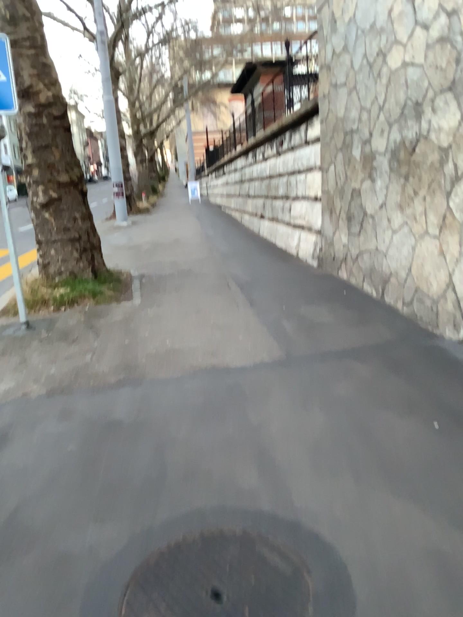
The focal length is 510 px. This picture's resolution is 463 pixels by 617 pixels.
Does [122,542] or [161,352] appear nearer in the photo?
[122,542]

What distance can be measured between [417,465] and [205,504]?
107cm

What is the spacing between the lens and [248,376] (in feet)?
12.7

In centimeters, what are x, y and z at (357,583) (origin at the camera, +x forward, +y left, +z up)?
(184, -46, -103)

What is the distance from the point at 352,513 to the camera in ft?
7.29

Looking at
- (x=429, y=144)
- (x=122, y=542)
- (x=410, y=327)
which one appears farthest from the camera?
(x=410, y=327)

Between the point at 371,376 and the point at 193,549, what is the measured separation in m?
2.01

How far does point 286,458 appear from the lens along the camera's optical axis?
2693 mm

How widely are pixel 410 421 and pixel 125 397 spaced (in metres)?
1.94

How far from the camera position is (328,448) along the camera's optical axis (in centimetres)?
275

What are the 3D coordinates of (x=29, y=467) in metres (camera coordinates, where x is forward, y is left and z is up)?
(2.84, 1.13, -0.93)

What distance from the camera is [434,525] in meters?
2.11

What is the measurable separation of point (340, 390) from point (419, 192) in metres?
1.94

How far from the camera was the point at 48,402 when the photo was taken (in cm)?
371

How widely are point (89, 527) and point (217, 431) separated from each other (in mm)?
983

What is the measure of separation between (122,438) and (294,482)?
1.12 meters

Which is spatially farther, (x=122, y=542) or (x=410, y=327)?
(x=410, y=327)

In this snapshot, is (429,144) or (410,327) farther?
(410,327)

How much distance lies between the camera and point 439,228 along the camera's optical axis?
424cm

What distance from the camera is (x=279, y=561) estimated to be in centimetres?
198

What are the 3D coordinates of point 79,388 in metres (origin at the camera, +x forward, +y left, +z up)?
(3.95, 1.18, -0.67)

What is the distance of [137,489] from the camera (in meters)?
2.54

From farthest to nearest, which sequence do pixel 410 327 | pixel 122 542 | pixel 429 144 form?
pixel 410 327 → pixel 429 144 → pixel 122 542
